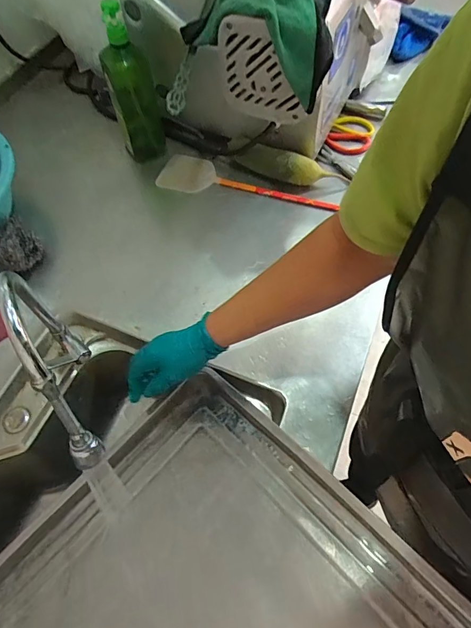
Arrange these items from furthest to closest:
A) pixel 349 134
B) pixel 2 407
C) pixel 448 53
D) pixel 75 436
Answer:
pixel 349 134, pixel 2 407, pixel 75 436, pixel 448 53

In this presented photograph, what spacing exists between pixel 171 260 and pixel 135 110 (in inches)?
12.32

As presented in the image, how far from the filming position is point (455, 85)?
0.218 metres

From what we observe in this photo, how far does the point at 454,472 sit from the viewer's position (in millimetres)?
362

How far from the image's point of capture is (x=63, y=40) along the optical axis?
864 millimetres

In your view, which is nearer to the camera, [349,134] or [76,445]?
[76,445]

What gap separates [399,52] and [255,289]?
35.06 inches

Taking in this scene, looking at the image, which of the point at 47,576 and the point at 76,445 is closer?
the point at 76,445

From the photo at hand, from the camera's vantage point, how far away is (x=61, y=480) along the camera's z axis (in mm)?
769

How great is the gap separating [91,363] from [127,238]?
0.802 feet

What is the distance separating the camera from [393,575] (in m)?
0.460

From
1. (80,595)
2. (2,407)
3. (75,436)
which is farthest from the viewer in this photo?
(2,407)

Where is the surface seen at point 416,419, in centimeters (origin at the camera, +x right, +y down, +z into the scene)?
(17.0, 9.9, 38.7)

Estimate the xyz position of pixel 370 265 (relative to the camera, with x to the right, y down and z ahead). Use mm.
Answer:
(149, -53, 452)

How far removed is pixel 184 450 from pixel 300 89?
0.570 metres

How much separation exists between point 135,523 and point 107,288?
372 millimetres

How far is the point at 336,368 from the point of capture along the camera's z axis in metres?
0.634

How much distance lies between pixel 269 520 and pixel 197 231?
19.63 inches

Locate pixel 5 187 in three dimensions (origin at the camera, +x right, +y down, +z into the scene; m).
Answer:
(-0.381, -0.208, 0.676)

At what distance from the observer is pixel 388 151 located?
0.275 meters

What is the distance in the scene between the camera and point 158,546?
1.804 feet

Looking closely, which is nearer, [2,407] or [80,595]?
[80,595]

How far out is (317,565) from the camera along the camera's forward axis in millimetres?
489
